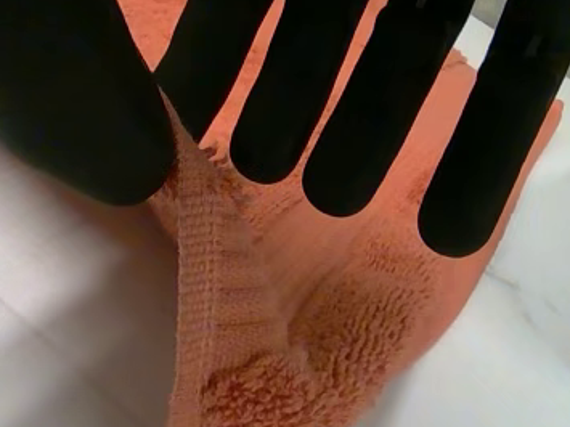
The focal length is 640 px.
how much further back is point 161,228 compared to point 363,138 Answer: 0.044 m
What depth would a depth sensor at the camera report for point 537,98? Answer: 0.119 m
From the camera's point of view, which is nearer: point 559,363 or point 214,89? Answer: point 214,89
dist point 363,138 to point 214,89? Answer: 0.032 m
From this vantage point, how far off is point 376,124? Answer: 0.129 m
Distance of point 161,228 relative to point 376,124? Answer: 0.072 m
